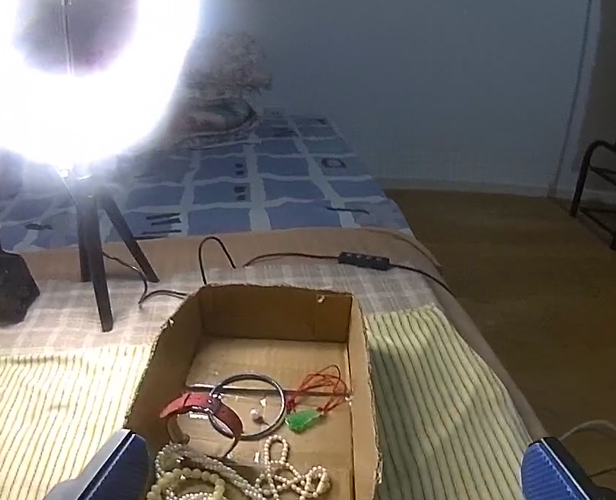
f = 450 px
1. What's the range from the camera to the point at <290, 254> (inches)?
25.6 in, roughly.
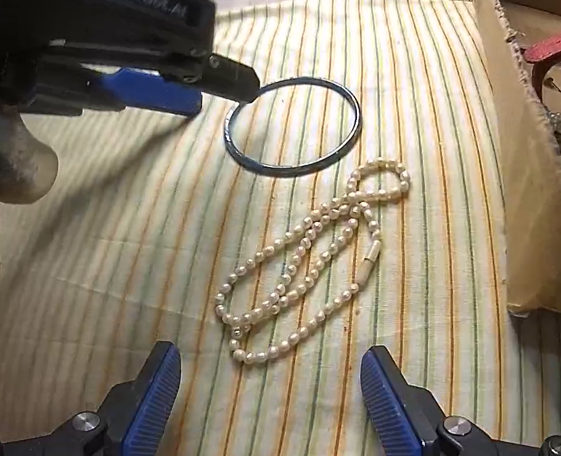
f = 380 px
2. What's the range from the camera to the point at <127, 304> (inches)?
5.9 in, roughly.
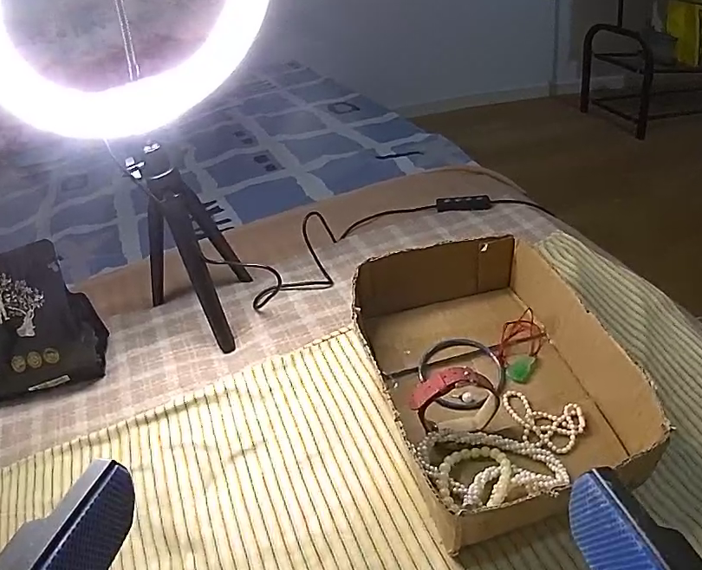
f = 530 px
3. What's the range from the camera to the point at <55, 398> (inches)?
18.1 in, roughly.
